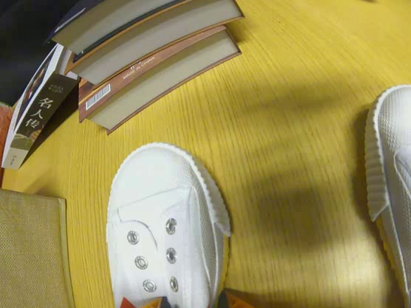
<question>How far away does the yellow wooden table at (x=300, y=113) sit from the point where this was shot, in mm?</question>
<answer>173 mm.</answer>
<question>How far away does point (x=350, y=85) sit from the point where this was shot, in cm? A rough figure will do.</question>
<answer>16 cm.</answer>
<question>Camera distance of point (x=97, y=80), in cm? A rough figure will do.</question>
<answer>23 cm.</answer>
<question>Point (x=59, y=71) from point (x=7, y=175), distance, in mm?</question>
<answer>346 mm.</answer>
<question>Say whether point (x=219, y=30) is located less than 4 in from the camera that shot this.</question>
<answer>No.</answer>
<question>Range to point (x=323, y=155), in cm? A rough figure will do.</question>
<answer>15 cm.</answer>
